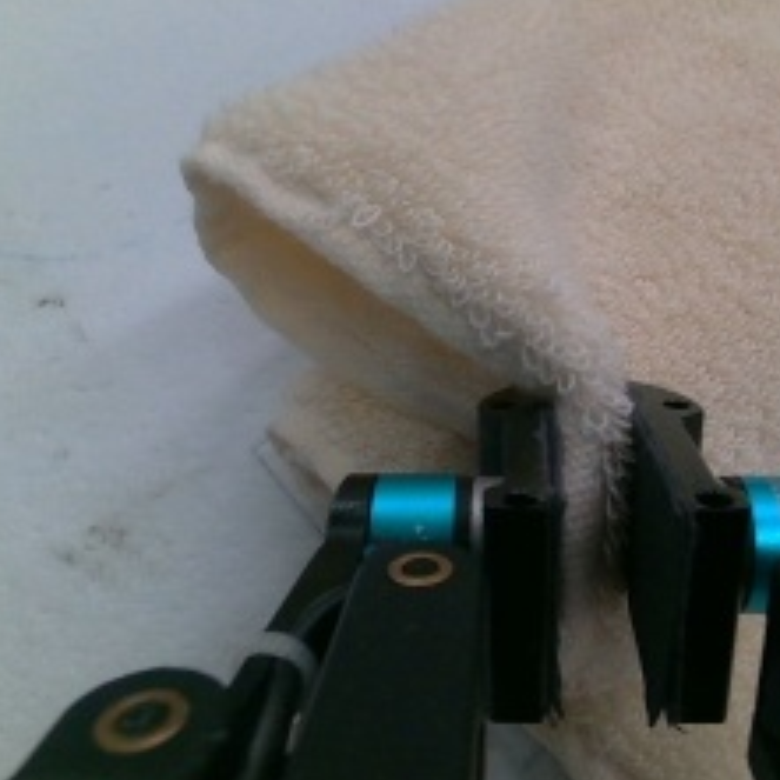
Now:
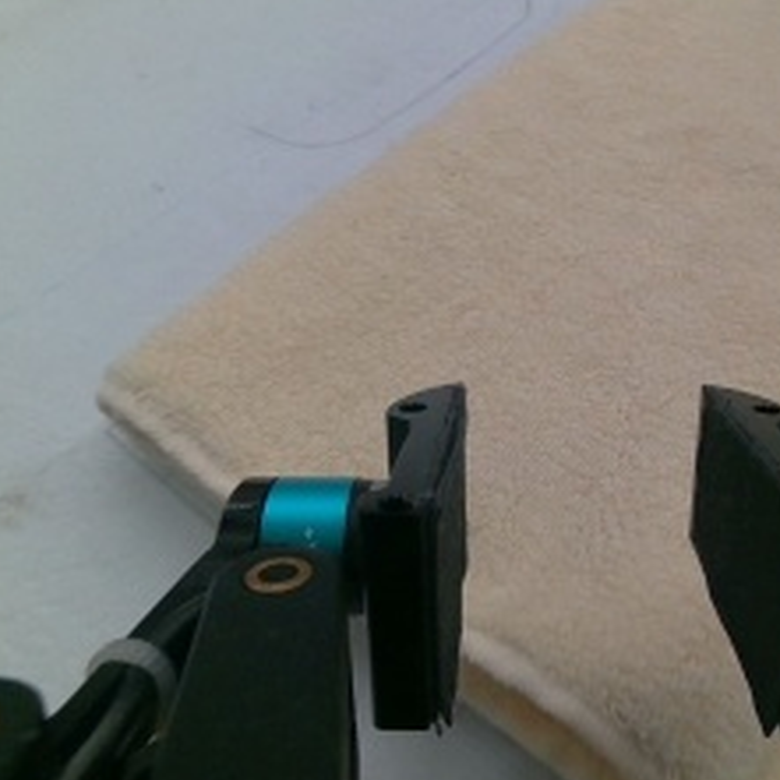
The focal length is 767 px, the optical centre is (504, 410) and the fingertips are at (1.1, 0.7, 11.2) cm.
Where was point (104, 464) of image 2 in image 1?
[246, 501]
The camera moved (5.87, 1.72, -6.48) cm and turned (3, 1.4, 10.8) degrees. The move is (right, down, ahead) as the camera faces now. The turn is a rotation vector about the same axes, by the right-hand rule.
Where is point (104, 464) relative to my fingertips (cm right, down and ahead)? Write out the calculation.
In image 1: (246, 501)
Lens distortion: small
Corrected for the turn = (246, 501) rotated by (-3, -1.4, -10.8) degrees = (248, 592)
Parallax in x = 248 − 104 = 144 px
Pixels from centre = 248 − 504 = -256 px
Depth = (focal length × move right − pixels from centre × move ahead) / parallax = (767 × 5.87 − (-256) × (-6.48)) / 144 = (4502.29 − 1658.88) / 144 = 2843.41 / 144 = 19.7 cm
Right of the camera = (x − centre x) × depth / focal length = (104 − 504) × 19.7 / 767 = -10.3 cm
Down from the camera = (y − centre y) × depth / focal length = (464 − 410) × 19.7 / 767 = 1.4 cm
Offset = (right, down, depth) − fingertips = (-10.3, 1.4, 19.7) − (1.1, 0.7, 11.2) = (-11.4, 0.7, 8.5) cm
If I closed now, would that point be between the fingertips? no
